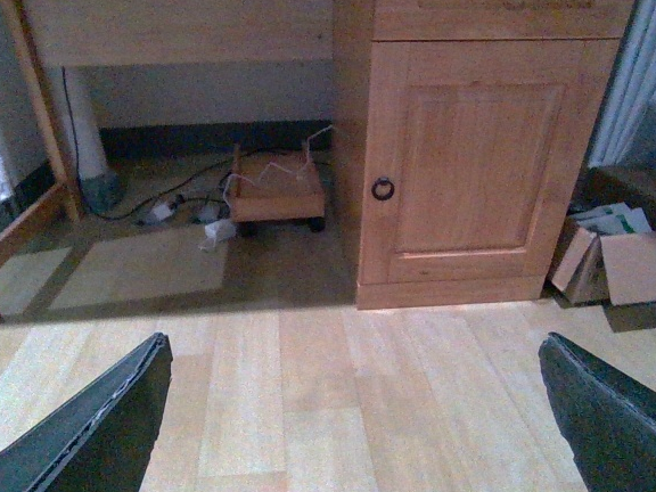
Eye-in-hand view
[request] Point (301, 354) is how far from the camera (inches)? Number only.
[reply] 33.6
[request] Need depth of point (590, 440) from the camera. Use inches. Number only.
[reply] 3.4
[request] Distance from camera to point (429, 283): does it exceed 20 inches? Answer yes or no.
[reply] yes
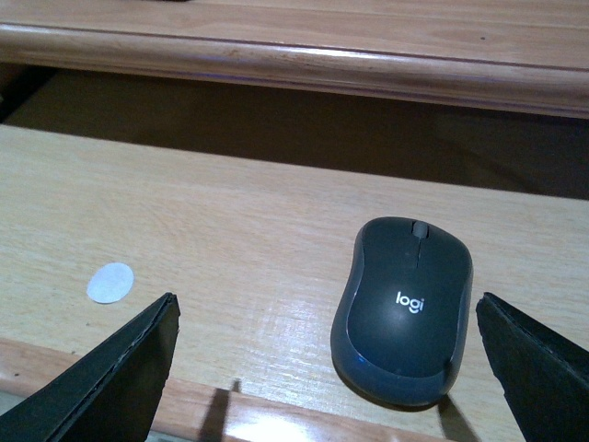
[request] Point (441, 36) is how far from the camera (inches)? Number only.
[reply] 8.2
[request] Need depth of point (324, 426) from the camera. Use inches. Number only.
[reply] 5.3
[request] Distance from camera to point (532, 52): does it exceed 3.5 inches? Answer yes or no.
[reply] yes
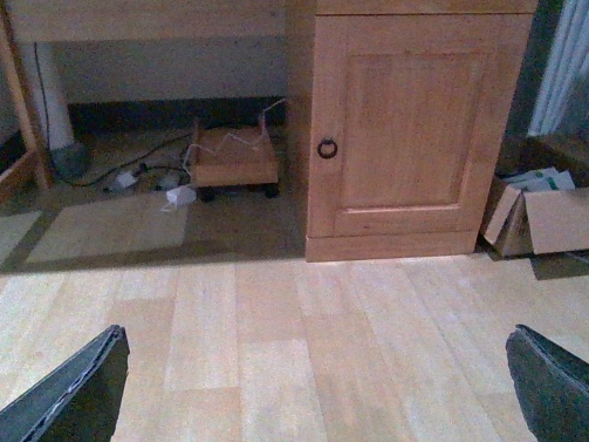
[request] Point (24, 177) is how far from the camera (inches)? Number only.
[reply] 53.1
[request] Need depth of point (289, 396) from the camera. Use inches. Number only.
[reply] 29.6
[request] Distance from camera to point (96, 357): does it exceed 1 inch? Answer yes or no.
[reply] yes
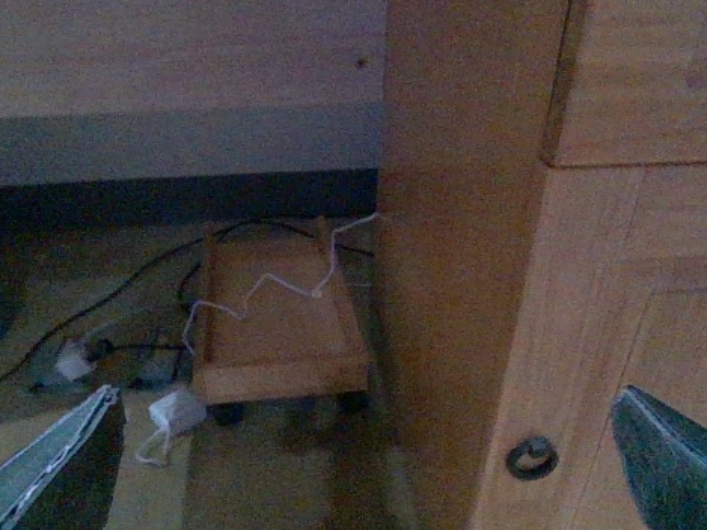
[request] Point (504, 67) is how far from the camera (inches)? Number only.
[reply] 15.2
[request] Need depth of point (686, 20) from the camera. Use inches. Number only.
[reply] 12.2
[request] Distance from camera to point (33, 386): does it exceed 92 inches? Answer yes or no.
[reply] no
